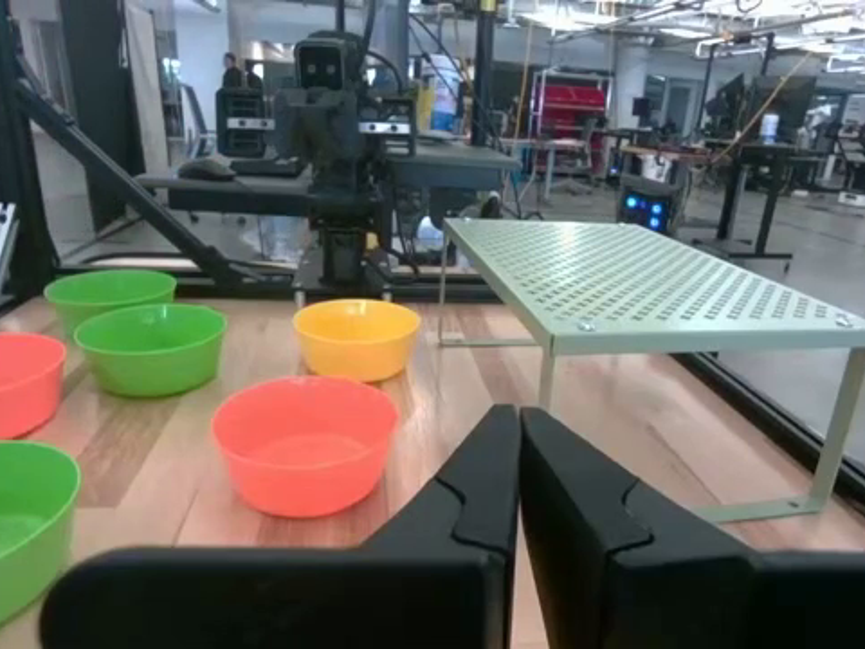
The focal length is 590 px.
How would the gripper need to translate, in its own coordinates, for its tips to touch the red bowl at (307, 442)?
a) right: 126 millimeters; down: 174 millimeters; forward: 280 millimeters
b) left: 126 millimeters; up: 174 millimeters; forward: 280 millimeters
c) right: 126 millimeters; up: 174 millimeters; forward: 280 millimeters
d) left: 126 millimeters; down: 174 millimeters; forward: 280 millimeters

d)

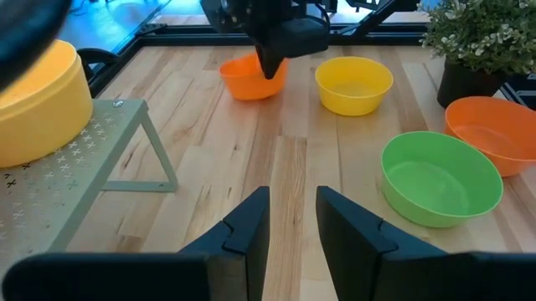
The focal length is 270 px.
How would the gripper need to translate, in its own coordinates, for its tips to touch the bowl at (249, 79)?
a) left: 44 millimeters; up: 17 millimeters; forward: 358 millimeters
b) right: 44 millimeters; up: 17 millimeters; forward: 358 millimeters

a)

